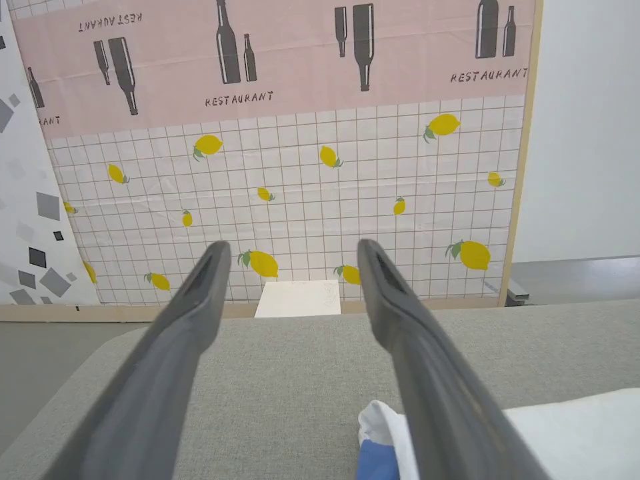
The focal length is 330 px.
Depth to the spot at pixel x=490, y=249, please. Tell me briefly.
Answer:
Depth: 953 millimeters.
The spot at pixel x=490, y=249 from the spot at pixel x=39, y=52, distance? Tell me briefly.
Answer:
About 1308 millimeters, straight-line.
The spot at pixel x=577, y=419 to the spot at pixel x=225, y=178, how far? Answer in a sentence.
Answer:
My estimate is 816 millimeters.
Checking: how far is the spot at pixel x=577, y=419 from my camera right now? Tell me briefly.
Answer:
About 290 millimeters.
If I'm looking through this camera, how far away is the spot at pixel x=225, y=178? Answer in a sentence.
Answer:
The spot at pixel x=225, y=178 sits about 874 millimeters away.
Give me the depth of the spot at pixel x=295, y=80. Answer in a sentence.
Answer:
The depth is 784 millimeters.
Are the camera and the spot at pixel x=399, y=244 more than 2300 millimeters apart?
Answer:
no
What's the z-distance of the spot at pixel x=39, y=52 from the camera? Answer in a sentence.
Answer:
The depth is 733 millimeters.
